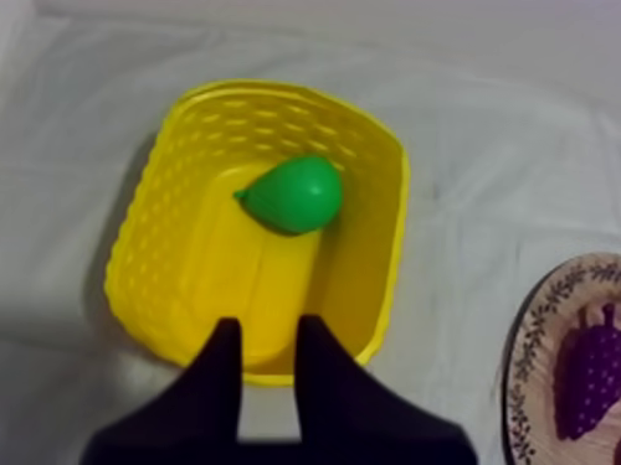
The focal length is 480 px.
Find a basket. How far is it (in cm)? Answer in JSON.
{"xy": [157, 222], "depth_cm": 37.8}
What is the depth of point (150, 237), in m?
0.370
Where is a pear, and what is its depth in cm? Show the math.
Position in the image: (293, 195)
Edge pixels: (276, 167), (317, 229)
Size in pixels = sqrt((317 - 276)^2 + (229 - 167)^2) = 74 px
True size ≈ 6.6 cm
Distance = focal length * true size / size in pixels = 480 * 6.6 / 74 = 42.8 cm
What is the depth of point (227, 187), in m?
0.465
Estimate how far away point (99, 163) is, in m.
0.473
